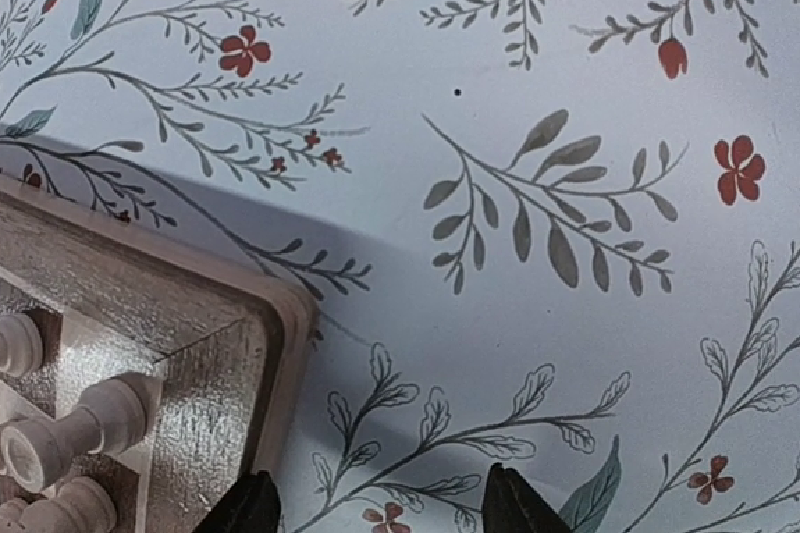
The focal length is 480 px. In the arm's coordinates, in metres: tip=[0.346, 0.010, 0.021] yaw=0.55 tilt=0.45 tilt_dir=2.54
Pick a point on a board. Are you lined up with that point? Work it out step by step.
Board: at (120, 299)
Where the gripper would land: (389, 463)
Offset right in the image ≈ -0.060 m
Offset up in the image ≈ 0.042 m
Image right, in the arm's axes = (cos(yaw), sin(yaw)) = (cos(0.55), sin(0.55)) = (0.853, 0.523)
Image up, in the arm's axes = (-sin(yaw), cos(yaw)) = (-0.523, 0.853)
Move = offset right · image right + offset up · image up = -0.060 · (0.853, 0.523) + 0.042 · (-0.523, 0.853) = (-0.073, 0.004) m
Target = tip + move = (0.346, 0.010) + (-0.073, 0.004) = (0.273, 0.014) m
Distance to move = √((-0.073)² + 0.004²) = 0.073 m
Lined up (within 0.02 m)? 0.073 ≥ 0.02, so no
